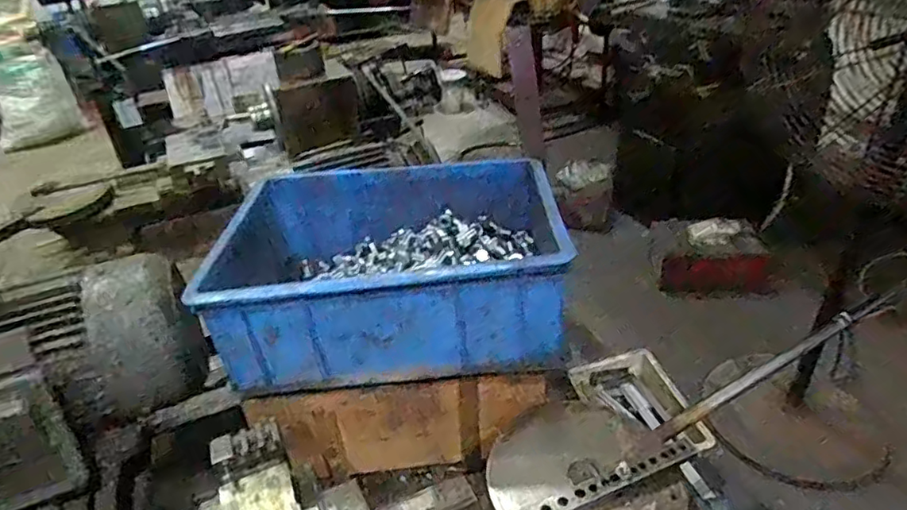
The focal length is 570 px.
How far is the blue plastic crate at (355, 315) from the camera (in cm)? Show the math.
Opposite edges: (184, 293), (575, 255)
True size ≈ 50.2 cm
Size in pixels = √((575 − 184)² + (293 − 255)²) = 393 px
Distance = focal length × true size ÷ size in pixels = 570 × 50.2 ÷ 393 = 72.8 cm
